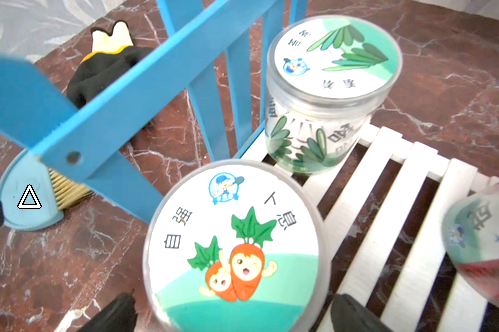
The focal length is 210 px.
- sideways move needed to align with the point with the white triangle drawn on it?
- 23.9 centimetres left
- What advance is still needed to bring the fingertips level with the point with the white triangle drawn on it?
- 14.4 centimetres
